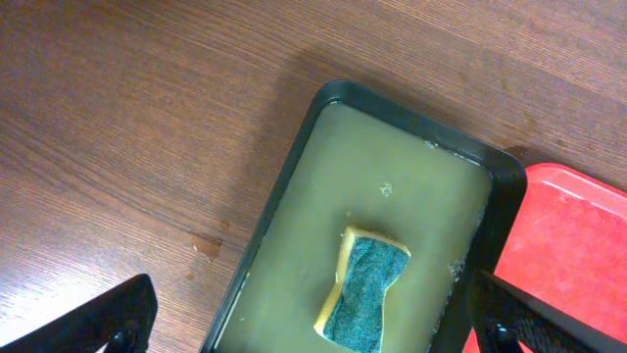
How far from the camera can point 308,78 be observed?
0.299 meters

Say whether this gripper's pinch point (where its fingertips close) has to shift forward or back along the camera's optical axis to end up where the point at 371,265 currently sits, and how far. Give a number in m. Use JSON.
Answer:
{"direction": "forward", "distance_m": 0.162}

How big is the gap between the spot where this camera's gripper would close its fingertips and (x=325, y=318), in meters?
0.186

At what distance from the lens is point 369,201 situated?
288 mm

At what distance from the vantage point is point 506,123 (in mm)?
306

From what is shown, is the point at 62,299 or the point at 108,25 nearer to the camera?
the point at 62,299

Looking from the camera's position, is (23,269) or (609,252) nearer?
(23,269)

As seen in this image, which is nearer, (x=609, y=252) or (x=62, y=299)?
(x=62, y=299)

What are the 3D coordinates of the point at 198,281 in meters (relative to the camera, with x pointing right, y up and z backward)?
(-0.102, -0.092, -0.279)

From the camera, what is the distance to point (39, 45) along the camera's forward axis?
288 millimetres

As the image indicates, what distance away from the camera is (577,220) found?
0.980ft

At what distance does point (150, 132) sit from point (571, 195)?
0.398m

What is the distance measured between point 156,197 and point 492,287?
0.274 m

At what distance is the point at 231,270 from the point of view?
281 millimetres

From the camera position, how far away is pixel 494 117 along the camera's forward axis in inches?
12.03

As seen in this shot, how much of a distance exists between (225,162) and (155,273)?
115 millimetres

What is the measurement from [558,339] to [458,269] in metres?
0.245

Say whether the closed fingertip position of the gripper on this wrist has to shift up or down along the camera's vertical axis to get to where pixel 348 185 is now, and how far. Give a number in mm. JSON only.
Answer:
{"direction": "up", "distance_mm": 26}

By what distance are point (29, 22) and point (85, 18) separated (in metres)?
0.049

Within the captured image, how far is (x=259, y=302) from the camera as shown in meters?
0.277

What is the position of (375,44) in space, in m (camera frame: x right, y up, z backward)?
(0.059, 0.128, -0.305)

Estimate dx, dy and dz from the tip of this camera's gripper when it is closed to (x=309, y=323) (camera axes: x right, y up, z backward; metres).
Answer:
(-0.004, -0.094, -0.183)

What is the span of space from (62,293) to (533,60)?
0.488 m

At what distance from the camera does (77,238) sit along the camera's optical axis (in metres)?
0.276

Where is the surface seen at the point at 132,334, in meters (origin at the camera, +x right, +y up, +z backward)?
(-0.048, -0.042, -0.084)
